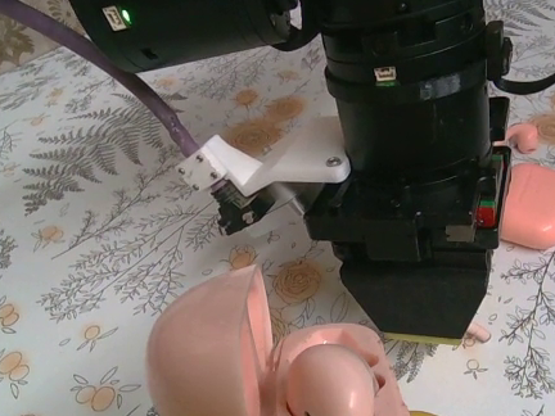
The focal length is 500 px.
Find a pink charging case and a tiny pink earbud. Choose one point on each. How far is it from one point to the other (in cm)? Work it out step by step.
Pink charging case: pixel (217, 374), depth ~ 6.2 cm
Tiny pink earbud: pixel (330, 383), depth ~ 6.7 cm
Gap across the image ~ 1.4 cm
Depth gap = 6.7 - 6.2 = 0.5 cm
Straight-line distance = sqrt(gap across the image**2 + depth gap**2) = sqrt(1.4**2 + 0.5**2) = 1.5 cm
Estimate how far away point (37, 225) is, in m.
0.33
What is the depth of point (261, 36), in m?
0.16
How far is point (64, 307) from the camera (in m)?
0.28
